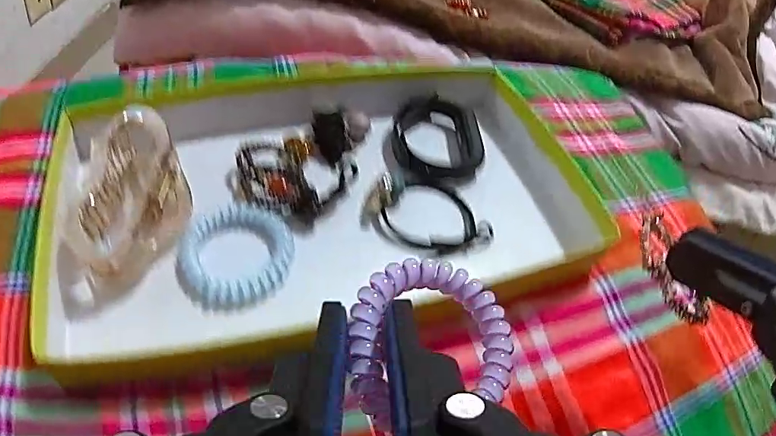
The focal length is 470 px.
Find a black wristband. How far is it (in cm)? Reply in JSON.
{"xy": [423, 108], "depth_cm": 29.1}
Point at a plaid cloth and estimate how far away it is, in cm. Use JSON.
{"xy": [618, 1], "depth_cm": 57.3}
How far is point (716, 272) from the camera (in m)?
0.128
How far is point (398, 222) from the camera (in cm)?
24.4
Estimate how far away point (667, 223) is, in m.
0.276
